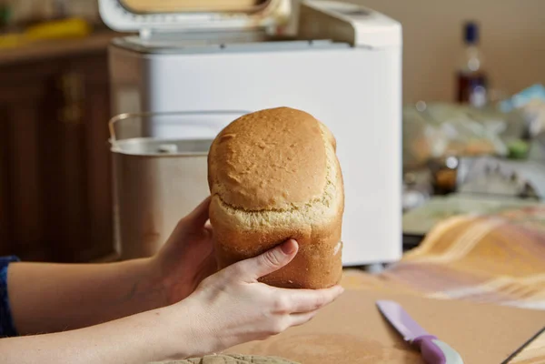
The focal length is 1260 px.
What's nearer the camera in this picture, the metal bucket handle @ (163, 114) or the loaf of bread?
the loaf of bread

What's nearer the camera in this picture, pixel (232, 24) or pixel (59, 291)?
pixel (59, 291)

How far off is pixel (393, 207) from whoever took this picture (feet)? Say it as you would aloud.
five feet

